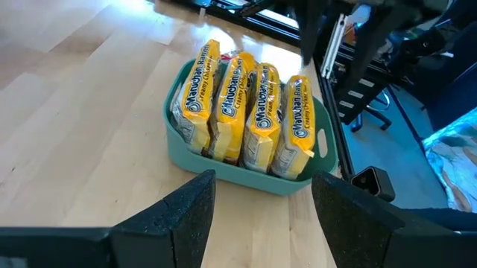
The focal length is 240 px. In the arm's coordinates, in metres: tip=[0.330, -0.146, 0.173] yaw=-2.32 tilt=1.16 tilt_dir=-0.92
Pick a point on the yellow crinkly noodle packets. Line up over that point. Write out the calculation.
Yellow crinkly noodle packets: at (262, 108)
Where the gripper would land: below the picture
Gap right in the picture ~ 0.035 m
Gap up in the picture ~ 0.135 m
Picture right, in the arm's axes = (cos(yaw), sin(yaw)) = (cos(-2.32), sin(-2.32)) = (-0.681, -0.732)
Picture up, in the arm's axes = (-sin(yaw), cos(yaw)) = (0.732, -0.681)
Move = gap right * picture right + gap up * picture up = 0.035 * (-0.681, -0.732) + 0.135 * (0.732, -0.681) = (0.075, -0.118) m
Target = tip + move = (0.330, -0.146) + (0.075, -0.118) = (0.405, -0.264) m
Length of the move = sqrt(0.075**2 + (-0.118)**2) = 0.140 m
Lined up already (within 0.02 m)? 0.140 >= 0.02, so no
